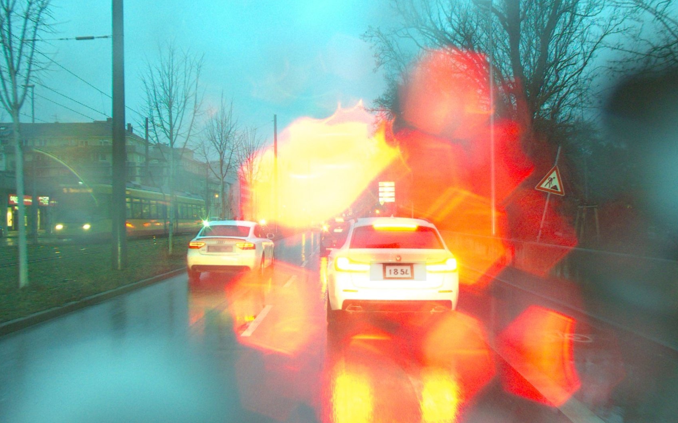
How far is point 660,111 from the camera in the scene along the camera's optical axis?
1442 centimetres

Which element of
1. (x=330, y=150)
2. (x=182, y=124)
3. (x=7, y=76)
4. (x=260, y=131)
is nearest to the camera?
(x=7, y=76)

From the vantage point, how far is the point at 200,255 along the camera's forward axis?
578 inches

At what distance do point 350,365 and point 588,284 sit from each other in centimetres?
665

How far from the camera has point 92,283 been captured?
13480mm

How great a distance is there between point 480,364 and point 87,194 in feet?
98.6

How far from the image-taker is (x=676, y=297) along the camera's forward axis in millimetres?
9216

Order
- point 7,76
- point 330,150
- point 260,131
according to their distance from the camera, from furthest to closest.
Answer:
1. point 330,150
2. point 260,131
3. point 7,76

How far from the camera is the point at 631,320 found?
9228 mm

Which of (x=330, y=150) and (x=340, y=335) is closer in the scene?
(x=340, y=335)

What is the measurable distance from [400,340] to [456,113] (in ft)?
79.1

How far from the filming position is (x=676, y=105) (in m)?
13.9

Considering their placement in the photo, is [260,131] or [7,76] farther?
[260,131]

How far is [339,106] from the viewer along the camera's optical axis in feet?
239

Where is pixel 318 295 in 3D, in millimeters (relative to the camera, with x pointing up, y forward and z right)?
(-1000, 8086, -258)

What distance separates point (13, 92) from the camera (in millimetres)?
11957

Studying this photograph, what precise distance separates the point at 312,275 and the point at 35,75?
7470 mm

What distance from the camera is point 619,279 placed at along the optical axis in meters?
11.1

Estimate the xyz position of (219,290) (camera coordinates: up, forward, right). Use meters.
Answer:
(-1.69, 14.60, -2.67)

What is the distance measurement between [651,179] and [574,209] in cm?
240

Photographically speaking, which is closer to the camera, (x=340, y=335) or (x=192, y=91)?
(x=340, y=335)

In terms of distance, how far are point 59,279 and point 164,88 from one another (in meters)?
8.83

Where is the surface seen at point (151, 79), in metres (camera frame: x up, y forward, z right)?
(4.15, 21.62, -6.19)
